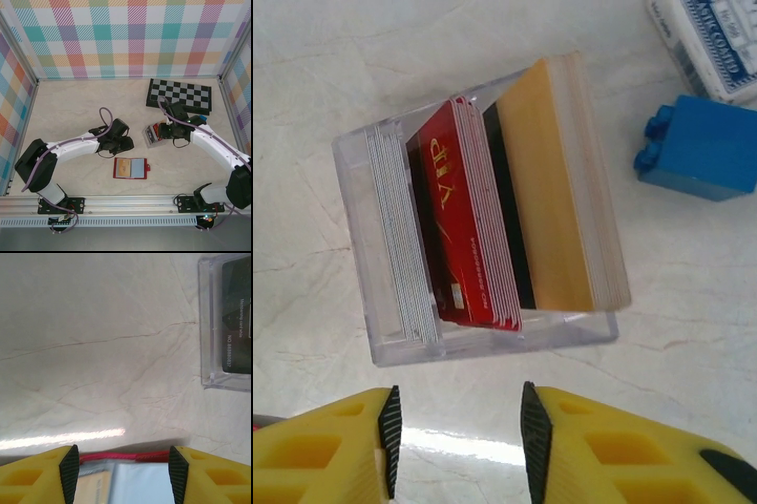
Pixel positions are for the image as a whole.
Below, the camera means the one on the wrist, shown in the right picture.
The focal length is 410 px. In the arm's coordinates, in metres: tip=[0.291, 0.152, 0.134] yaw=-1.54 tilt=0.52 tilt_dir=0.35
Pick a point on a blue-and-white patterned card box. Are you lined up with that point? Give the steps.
Blue-and-white patterned card box: pixel (737, 42)
Spot straight below the gripper: (501, 328)
Gap right in the image ≈ 0.104 m
Gap up in the image ≈ 0.126 m
Image right, in the arm's axes = (cos(yaw), sin(yaw)) = (cos(-1.54), sin(-1.54)) = (0.031, -1.000)
Image up, in the arm's axes = (-sin(yaw), cos(yaw)) = (1.000, 0.031)
Move = gap right · image right + gap up · image up = 0.104 · (0.031, -1.000) + 0.126 · (1.000, 0.031) = (0.129, -0.100) m
Target = tip + move = (0.291, 0.152) + (0.129, -0.100) = (0.420, 0.052) m
Length of the move = √(0.129² + (-0.100)²) = 0.163 m
Lined up (within 0.02 m)? 0.163 ≥ 0.02, so no
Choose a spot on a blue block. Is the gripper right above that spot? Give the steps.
Blue block: pixel (706, 147)
Spot straight below the gripper: (501, 328)
Gap right in the image ≈ 0.086 m
Gap up in the image ≈ 0.078 m
Image right, in the arm's axes = (cos(yaw), sin(yaw)) = (cos(-1.54), sin(-1.54)) = (0.031, -1.000)
Image up, in the arm's axes = (-sin(yaw), cos(yaw)) = (1.000, 0.031)
Move = gap right · image right + gap up · image up = 0.086 · (0.031, -1.000) + 0.078 · (1.000, 0.031) = (0.081, -0.084) m
Target = tip + move = (0.291, 0.152) + (0.081, -0.084) = (0.372, 0.068) m
Length of the move = √(0.081² + (-0.084)²) = 0.117 m
Lined up (within 0.02 m)? 0.117 ≥ 0.02, so no
